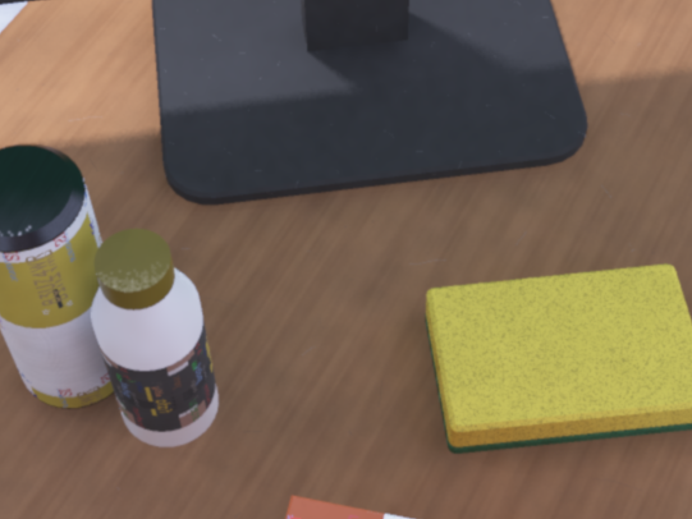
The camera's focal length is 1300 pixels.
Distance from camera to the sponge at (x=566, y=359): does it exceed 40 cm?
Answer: Yep
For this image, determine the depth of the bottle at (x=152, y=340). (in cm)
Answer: Approx. 51.4 cm
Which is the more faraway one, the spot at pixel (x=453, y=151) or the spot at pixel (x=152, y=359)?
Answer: The spot at pixel (x=453, y=151)
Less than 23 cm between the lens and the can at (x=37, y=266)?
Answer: Nope
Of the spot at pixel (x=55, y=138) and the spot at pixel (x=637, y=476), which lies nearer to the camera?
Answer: The spot at pixel (x=637, y=476)
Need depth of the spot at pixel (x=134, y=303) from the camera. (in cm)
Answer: Approx. 49.9 cm
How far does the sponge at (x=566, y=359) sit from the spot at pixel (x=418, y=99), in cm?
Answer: Approx. 17.7 cm
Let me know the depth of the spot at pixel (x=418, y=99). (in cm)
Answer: Approx. 68.7 cm
